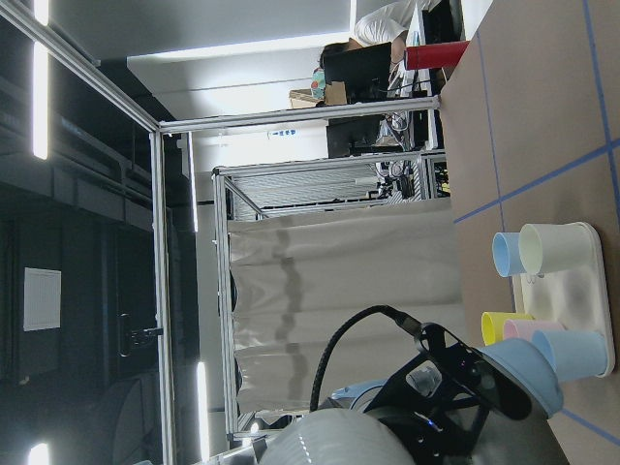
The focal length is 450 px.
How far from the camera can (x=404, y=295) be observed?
1952mm

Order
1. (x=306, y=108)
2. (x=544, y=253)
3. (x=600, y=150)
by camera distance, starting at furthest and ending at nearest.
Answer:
(x=306, y=108) → (x=544, y=253) → (x=600, y=150)

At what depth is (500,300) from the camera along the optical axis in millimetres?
1038

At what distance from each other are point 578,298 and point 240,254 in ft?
4.984

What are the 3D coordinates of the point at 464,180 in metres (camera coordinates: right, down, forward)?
(0.422, -0.139, 1.234)

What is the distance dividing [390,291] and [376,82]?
3.471 ft

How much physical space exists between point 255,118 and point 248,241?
70.3 cm

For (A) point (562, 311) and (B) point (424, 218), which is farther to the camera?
(B) point (424, 218)

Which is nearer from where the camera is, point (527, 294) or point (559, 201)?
point (559, 201)

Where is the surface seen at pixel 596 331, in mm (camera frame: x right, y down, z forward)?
(413, 146, 647)

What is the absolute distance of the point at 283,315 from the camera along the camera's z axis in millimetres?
1991

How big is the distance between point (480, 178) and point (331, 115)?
1.763ft

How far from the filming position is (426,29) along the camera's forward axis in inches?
86.38

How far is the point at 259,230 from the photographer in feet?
6.632

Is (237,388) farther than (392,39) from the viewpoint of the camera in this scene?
No

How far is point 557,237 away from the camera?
648 millimetres

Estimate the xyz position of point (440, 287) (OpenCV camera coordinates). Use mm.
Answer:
(560, 244, 1943)

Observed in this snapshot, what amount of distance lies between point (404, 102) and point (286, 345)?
1148 millimetres

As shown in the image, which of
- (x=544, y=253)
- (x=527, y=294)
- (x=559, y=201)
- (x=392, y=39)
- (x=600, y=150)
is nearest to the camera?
(x=600, y=150)

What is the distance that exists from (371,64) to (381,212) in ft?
2.468

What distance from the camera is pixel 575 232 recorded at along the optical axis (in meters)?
0.655

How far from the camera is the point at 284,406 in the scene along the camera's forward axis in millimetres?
1972

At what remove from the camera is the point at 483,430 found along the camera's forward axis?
1.336ft
